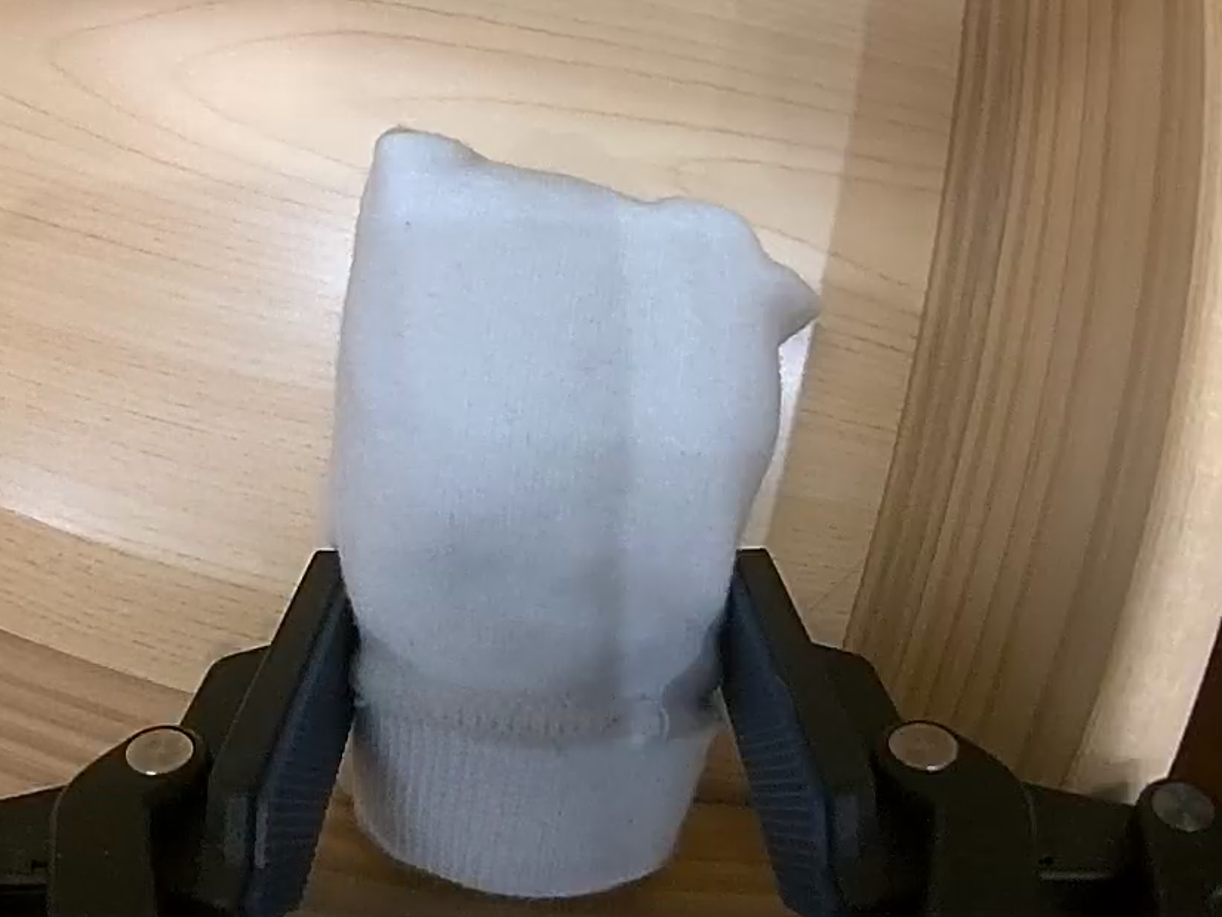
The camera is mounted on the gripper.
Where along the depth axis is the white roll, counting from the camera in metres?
0.097m
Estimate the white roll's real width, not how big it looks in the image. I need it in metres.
0.048m
